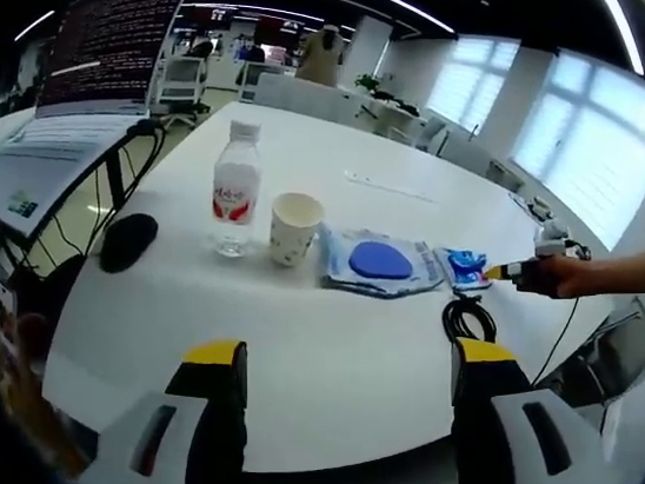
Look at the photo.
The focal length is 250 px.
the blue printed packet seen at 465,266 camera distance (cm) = 41.4
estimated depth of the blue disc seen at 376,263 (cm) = 37.1
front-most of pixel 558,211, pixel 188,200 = pixel 188,200
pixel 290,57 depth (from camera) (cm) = 268.5
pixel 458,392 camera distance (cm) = 7.4
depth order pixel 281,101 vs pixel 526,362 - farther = pixel 281,101
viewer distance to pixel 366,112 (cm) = 403.5
